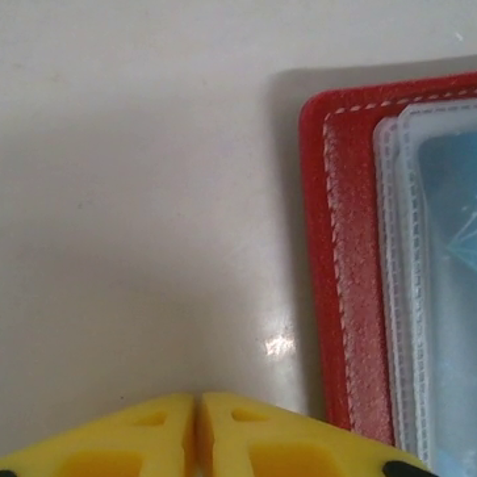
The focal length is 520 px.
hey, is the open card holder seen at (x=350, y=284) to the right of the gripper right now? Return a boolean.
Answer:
true
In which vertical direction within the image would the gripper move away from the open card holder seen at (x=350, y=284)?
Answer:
down
